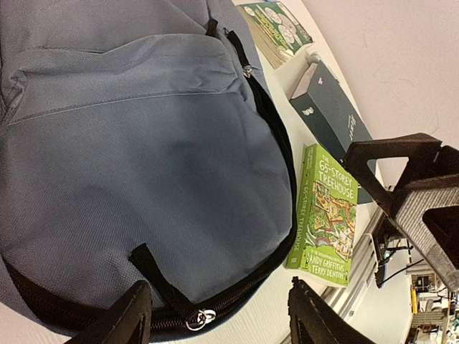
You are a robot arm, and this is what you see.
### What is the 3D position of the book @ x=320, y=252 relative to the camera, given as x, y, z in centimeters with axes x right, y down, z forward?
(13.2, 11.5, 29.9)

